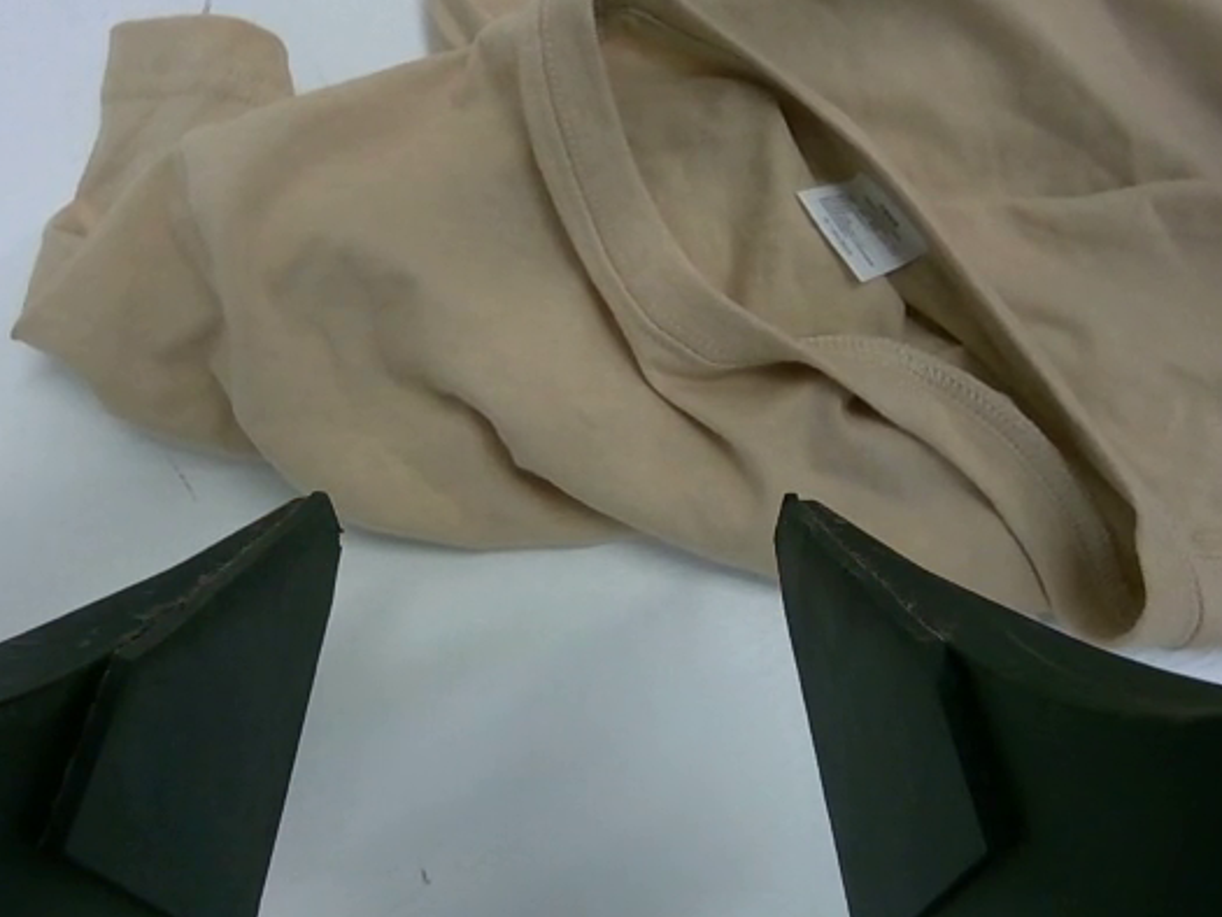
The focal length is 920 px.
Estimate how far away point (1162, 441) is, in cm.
24.1
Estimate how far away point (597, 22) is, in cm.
25.8
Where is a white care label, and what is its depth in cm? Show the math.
Pixel: (874, 236)
Opposite edges: (839, 184), (894, 268)
Size in pixels = sqrt((894 - 839)^2 + (268 - 184)^2) = 100 px
Real size: about 2.8 cm
Depth = focal length * real size / size in pixels = 920 * 2.8 / 100 = 25.8 cm
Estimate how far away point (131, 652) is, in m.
0.09
